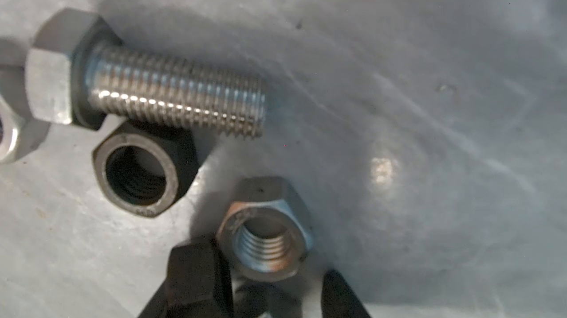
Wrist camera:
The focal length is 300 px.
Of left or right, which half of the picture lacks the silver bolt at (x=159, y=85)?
right
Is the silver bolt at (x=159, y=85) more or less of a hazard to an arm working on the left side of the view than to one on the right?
more
